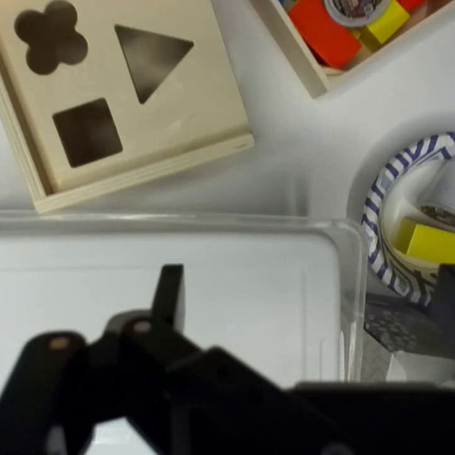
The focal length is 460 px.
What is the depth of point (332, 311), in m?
0.306
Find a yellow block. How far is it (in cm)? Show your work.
Location: (428, 244)
Edges: (433, 261), (442, 230)
Apparent size = sqrt((442 - 433)**2 + (261 - 230)**2) = 32 px
True size ~ 2.8 cm
Depth = focal length * true size / apparent size = 460 * 2.8 / 32 = 40.2 cm
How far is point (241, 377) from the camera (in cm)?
9.0
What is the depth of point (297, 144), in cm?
38.3
